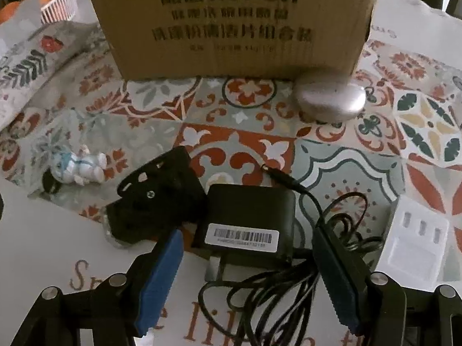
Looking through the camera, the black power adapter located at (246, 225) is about 127 mm away.
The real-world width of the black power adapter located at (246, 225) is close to 50 mm.
